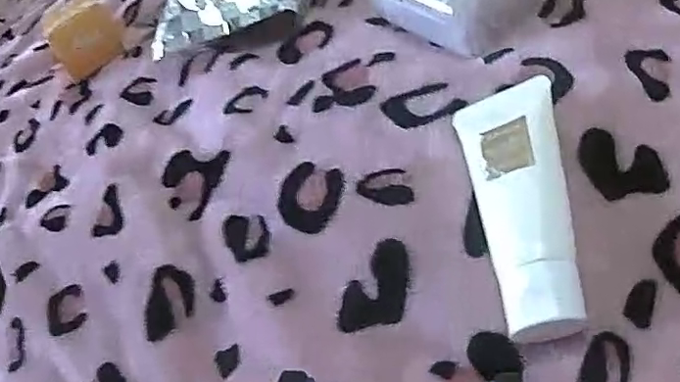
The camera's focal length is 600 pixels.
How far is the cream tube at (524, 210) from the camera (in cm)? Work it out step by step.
Physical size ≈ 3.4 cm
Edges: (481, 218), (568, 204)
Apparent size = sqrt((568 - 481)^2 + (218 - 204)^2) = 88 px
Depth = focal length * physical size / apparent size = 600 * 3.4 / 88 = 23.2 cm
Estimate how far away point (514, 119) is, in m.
0.238
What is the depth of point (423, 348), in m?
0.227
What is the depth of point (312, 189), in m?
0.274
